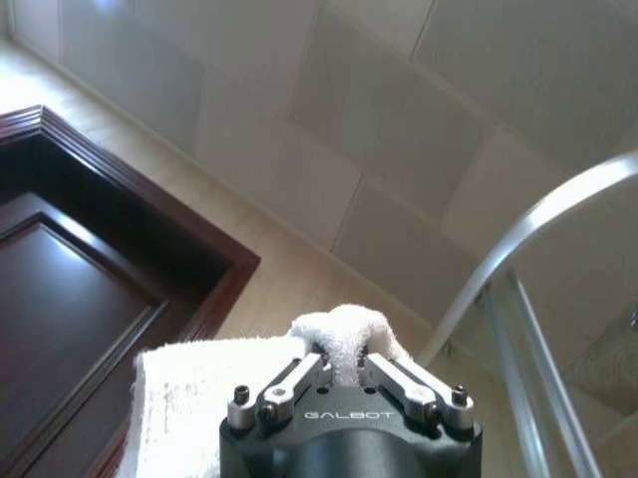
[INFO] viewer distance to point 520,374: 54.9 cm
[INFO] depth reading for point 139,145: 123.8 cm
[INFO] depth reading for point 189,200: 116.6 cm
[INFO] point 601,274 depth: 101.5 cm
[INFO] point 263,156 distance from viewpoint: 122.1 cm
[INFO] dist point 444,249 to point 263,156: 71.0 cm
